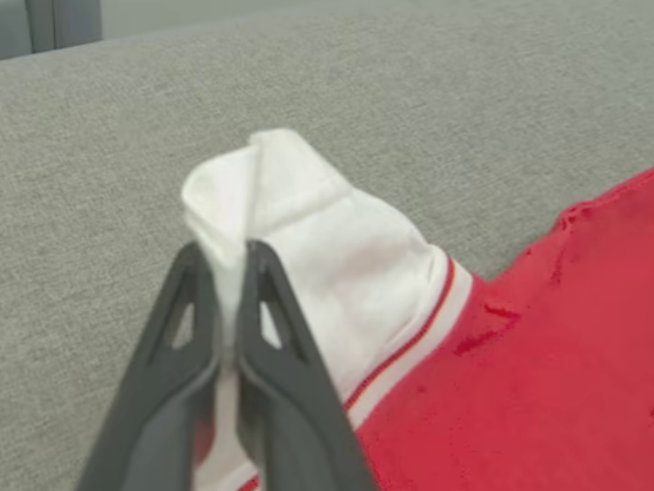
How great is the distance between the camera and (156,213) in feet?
0.785

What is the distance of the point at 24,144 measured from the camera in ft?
0.820

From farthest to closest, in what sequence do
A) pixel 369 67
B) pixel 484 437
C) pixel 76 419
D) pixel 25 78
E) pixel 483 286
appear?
pixel 369 67
pixel 25 78
pixel 483 286
pixel 484 437
pixel 76 419

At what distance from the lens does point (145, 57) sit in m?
0.308

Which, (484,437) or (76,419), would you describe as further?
(484,437)

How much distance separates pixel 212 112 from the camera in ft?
0.935

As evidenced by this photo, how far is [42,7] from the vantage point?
554mm

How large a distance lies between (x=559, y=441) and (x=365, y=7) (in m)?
0.262

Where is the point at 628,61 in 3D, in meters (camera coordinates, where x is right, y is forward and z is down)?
(0.160, 0.387, -0.099)

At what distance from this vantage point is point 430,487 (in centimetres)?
20.1

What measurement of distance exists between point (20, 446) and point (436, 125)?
0.216 meters

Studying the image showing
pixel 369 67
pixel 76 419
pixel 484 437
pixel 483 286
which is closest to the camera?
pixel 76 419

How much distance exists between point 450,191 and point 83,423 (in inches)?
6.63

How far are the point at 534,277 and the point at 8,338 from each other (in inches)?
7.05

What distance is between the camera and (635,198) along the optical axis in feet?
0.939

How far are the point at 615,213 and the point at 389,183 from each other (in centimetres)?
8.7

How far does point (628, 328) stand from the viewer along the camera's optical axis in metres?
0.255

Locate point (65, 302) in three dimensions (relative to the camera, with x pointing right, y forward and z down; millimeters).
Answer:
(-83, 207, 18)

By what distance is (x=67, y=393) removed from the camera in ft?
0.620

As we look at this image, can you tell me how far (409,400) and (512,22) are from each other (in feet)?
0.871

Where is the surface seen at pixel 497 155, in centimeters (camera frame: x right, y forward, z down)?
(7.2, 30.4, -3.9)

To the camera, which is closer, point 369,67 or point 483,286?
point 483,286

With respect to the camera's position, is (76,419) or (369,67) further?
(369,67)
